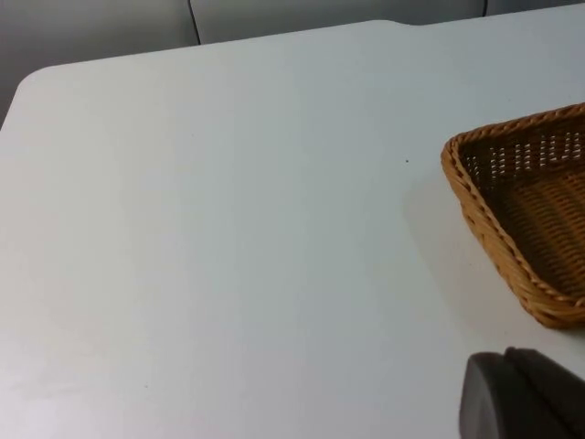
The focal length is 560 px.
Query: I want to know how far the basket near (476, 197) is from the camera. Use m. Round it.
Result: Depth: 0.44 m.
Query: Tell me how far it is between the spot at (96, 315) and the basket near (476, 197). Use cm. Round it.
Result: approx 33 cm
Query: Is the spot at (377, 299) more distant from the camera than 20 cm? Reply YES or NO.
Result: YES
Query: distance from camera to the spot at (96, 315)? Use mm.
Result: Roughly 475 mm.
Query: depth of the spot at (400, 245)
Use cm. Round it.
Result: 49 cm.
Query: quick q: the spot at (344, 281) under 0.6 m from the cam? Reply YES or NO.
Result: YES
